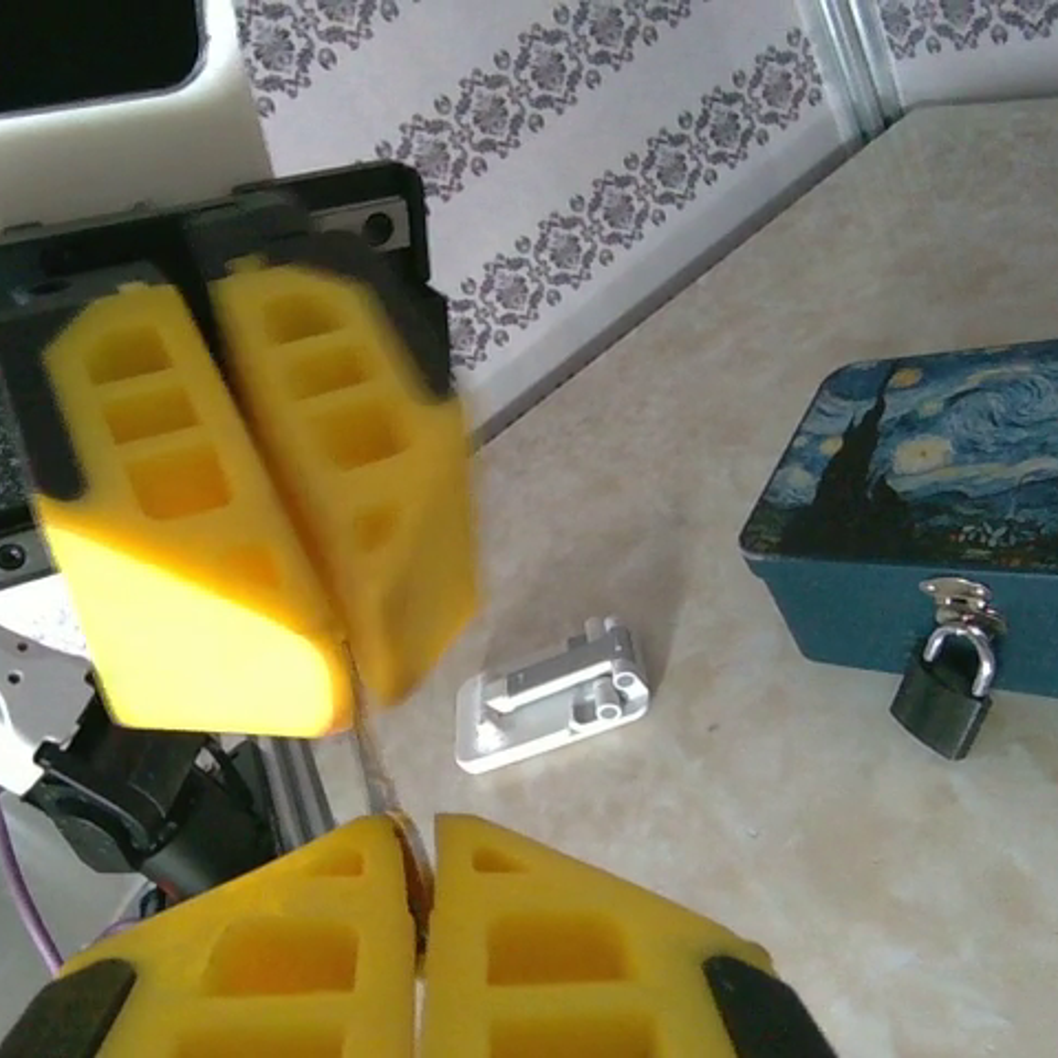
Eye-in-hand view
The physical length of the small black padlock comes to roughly 2.0 inches.
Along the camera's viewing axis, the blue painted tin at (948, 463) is 13.3 inches out.
